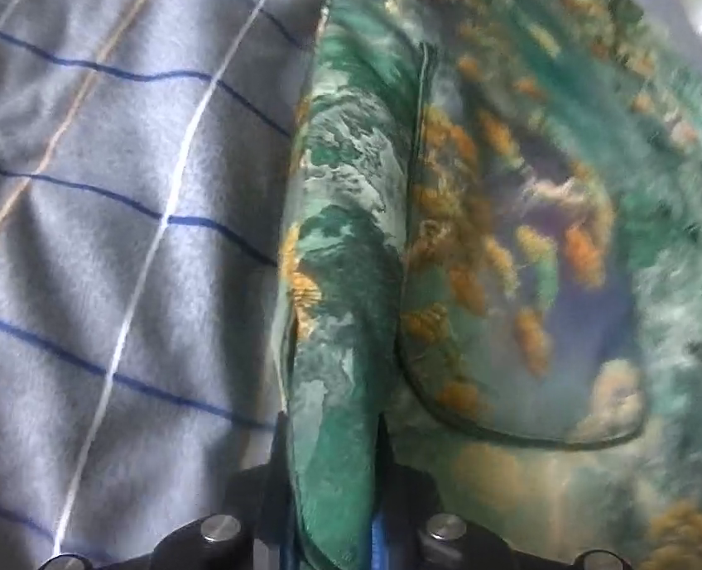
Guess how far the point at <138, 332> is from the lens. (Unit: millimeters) 134 millimeters
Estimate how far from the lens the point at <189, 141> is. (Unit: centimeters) 16.4 centimeters
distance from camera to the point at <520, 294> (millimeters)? 186 millimeters
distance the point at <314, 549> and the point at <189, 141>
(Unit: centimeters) 13.6 centimeters
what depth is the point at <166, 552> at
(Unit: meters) 0.066 meters
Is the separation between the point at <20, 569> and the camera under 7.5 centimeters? No
